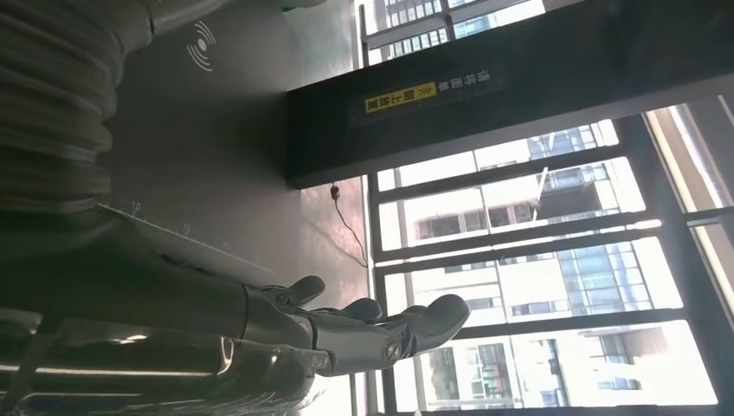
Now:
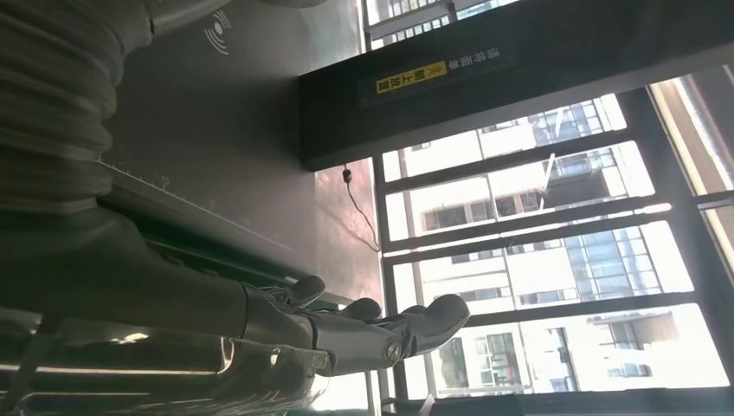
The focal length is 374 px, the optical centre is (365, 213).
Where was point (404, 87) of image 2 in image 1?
[393, 107]
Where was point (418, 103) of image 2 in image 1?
[407, 124]
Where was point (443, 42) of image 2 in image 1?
[434, 62]
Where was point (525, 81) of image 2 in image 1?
[515, 105]
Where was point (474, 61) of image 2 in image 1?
[464, 84]
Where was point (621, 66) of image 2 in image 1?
[611, 94]
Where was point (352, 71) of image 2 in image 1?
[342, 89]
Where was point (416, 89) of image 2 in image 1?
[406, 110]
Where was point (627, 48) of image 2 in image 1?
[617, 76]
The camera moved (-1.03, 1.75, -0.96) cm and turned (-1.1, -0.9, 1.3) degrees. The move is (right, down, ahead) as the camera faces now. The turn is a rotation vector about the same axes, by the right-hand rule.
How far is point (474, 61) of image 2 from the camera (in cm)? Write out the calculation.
In image 1: (464, 84)
Lens distortion: small
With the camera's turn undone = (464, 84) rotated by (1.1, 0.9, -1.3) degrees = (468, 73)
Shift in y = 73 - 61 = 12 px
Pixels from centre = 73 - 213 = -140 px
Depth = (focal length × move down - pixels from centre × move ahead) / shift = (374 × 1.75 - (-140) × (-0.96)) / 12 = (654.5 - 134.4) / 12 = 520.1 / 12 = 43.3 cm
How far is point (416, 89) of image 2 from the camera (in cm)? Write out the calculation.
In image 1: (406, 110)
Lens distortion: small
With the camera's turn undone = (406, 110) rotated by (1.1, 0.9, -1.3) degrees = (410, 101)
Shift in y = 101 - 89 = 12 px
Pixels from centre = 101 - 213 = -112 px
Depth = (focal length × move down - pixels from centre × move ahead) / shift = (374 × 1.75 - (-112) × (-0.96)) / 12 = (654.5 - 107.52) / 12 = 546.98 / 12 = 45.6 cm
